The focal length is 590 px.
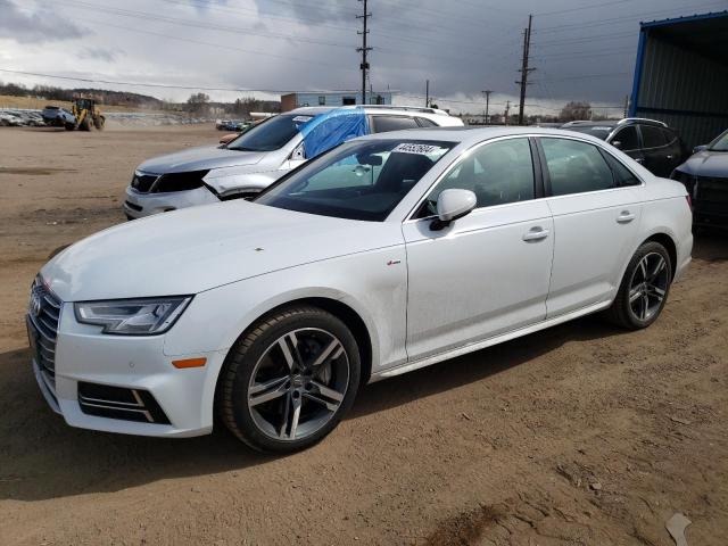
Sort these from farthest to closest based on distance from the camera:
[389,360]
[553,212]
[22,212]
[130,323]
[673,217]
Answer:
1. [22,212]
2. [673,217]
3. [553,212]
4. [389,360]
5. [130,323]

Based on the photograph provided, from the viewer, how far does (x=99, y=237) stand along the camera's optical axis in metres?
3.46

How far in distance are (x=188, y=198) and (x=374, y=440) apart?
4273 mm

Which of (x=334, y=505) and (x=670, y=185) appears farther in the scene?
(x=670, y=185)

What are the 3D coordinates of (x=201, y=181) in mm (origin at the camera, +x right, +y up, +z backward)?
(-1817, 1027, -6613)

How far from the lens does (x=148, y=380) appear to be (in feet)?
8.52

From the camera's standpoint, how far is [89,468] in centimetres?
291

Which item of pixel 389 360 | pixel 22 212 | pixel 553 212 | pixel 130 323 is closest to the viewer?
pixel 130 323

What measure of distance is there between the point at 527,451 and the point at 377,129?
544cm

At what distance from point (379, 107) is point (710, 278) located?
4505 millimetres

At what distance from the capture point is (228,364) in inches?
108

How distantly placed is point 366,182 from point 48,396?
89.1 inches

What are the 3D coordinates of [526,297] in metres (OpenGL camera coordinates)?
(1.06, -0.16, -3.85)

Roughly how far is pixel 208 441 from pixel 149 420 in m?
0.56

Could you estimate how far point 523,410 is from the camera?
356cm

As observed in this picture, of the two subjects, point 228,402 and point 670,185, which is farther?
point 670,185

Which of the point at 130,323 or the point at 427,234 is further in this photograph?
the point at 427,234

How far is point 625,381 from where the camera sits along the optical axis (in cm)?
395

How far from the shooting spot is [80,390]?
2.71 meters

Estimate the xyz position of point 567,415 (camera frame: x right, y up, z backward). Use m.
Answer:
(1.20, -0.85, -3.49)

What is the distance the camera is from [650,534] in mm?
2502

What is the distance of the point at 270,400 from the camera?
296 cm

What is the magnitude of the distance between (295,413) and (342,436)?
1.30ft
